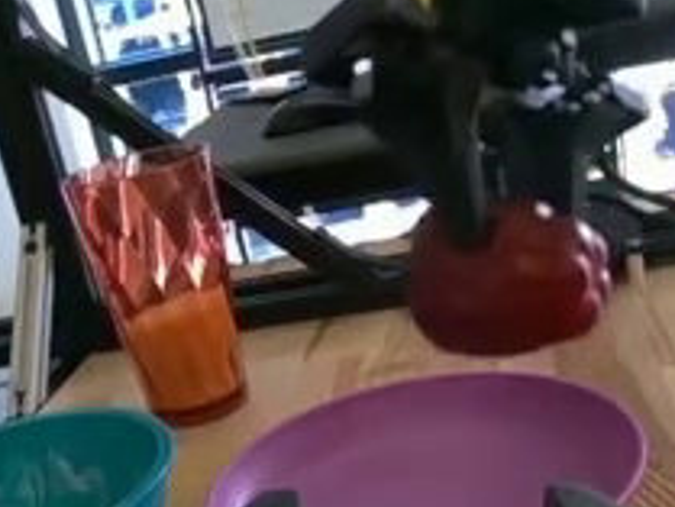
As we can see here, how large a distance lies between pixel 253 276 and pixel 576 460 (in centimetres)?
42.2

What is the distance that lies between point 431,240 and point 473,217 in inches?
0.90

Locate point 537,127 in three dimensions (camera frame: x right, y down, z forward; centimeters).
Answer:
(9.3, -5.8, 49.9)

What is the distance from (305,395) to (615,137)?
25.2cm

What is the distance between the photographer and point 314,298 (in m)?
0.79

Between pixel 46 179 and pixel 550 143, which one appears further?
pixel 46 179

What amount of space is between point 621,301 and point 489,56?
285mm

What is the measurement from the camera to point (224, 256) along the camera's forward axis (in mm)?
643

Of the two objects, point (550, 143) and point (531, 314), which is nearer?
point (531, 314)

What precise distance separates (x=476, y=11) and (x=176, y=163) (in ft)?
0.68

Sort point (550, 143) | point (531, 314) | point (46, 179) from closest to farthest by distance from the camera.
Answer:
point (531, 314), point (550, 143), point (46, 179)

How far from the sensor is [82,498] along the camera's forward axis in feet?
1.60

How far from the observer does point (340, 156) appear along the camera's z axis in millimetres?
1111

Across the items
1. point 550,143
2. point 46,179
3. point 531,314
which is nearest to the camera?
point 531,314

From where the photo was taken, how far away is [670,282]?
0.71 m

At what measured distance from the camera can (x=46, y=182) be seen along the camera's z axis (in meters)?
0.77

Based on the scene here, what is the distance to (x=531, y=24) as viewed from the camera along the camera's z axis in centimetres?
47.1

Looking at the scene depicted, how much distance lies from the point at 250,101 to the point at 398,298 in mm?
648

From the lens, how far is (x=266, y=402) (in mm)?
650

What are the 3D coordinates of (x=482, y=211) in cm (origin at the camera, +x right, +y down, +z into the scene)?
(6.0, -1.7, 44.1)

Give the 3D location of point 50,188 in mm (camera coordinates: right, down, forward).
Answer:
(-209, -46, 771)

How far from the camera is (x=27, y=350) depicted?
74.3cm
